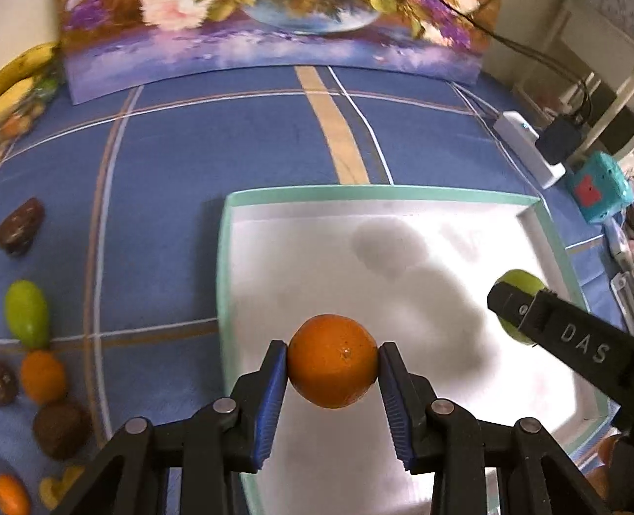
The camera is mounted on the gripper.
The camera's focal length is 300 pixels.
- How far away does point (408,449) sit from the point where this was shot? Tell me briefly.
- Seen from the camera, point (408,449) lies at a depth of 2.5 inches.
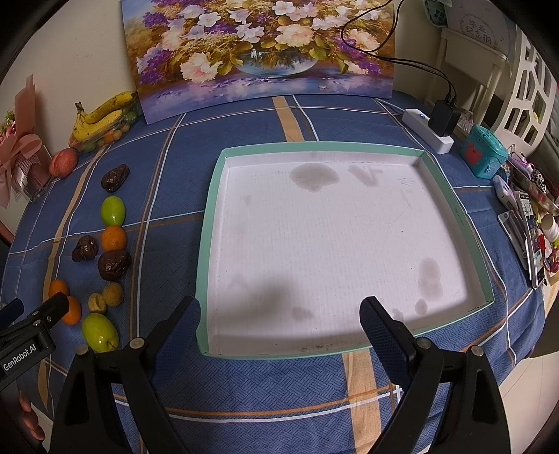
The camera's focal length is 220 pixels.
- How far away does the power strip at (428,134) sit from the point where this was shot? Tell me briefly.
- Seen from the camera, the power strip at (428,134) lies at a depth of 11.3 inches.
